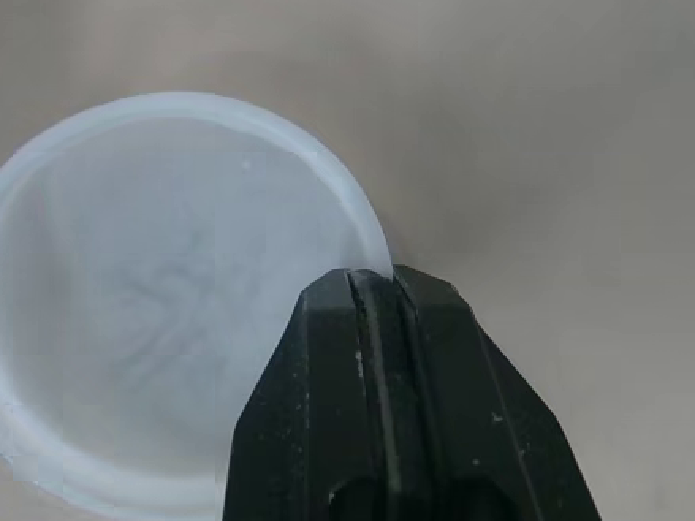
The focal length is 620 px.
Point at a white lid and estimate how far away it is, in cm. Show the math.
Pixel: (135, 258)
Endpoints: (16, 471), (270, 113)
Apparent size = √((270 - 16)² + (471 - 113)²) = 439 px
Physical size ≈ 7.3 cm
Depth = focal length × physical size / apparent size = 620 × 7.3 / 439 = 10.3 cm
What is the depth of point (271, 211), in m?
0.102
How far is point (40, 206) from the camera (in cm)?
10.1
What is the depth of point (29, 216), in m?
0.101
